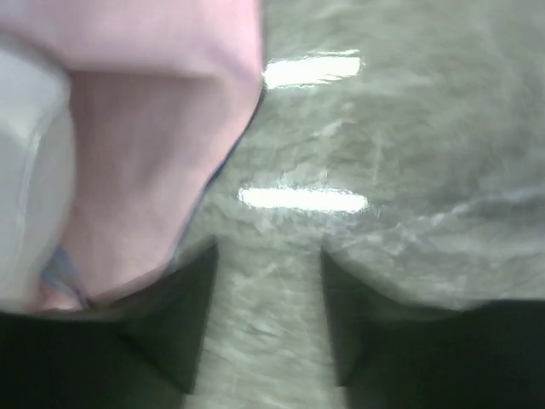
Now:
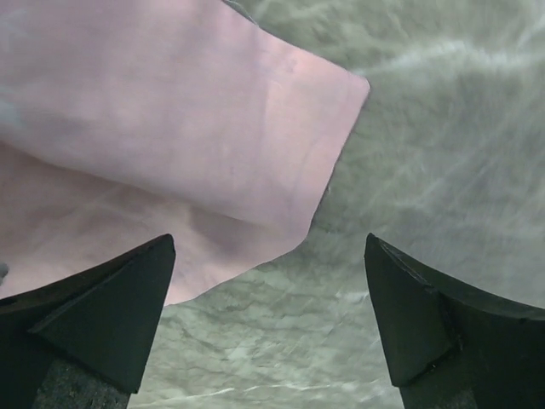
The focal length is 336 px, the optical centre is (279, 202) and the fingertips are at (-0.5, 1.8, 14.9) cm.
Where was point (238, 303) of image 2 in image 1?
[246, 173]
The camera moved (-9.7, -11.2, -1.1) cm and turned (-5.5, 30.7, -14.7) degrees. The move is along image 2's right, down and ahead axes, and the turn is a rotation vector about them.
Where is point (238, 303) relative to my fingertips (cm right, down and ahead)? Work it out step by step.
Match in image 1: (246, 173)
Lens distortion: small
Without the rotation = (246, 173) rotated by (5.5, -30.7, 14.7) degrees = (49, 93)
Disparity in y = 93 - 303 = -210 px
Pixels from centre = 93 - 202 = -109 px
Depth = (focal length · move down - pixels from centre · move ahead) / disparity = (336 · (-11.2) - (-109) · (-1.1)) / (-210) = (-3763.2 - 119.9) / (-210) = -3883.1 / (-210) = 18.5 cm
Right of the camera = (x - centre x) · depth / focal length = (238 - 279) · 18.5 / 336 = -2.3 cm
Down from the camera = (y - centre y) · depth / focal length = (303 - 202) · 18.5 / 336 = 5.6 cm
From the fingertips = (right, down, depth) - fingertips = (-2.3, 5.6, 18.5) - (-0.5, 1.8, 14.9) = (-1.8, 3.8, 3.6) cm
Between the fingers? no
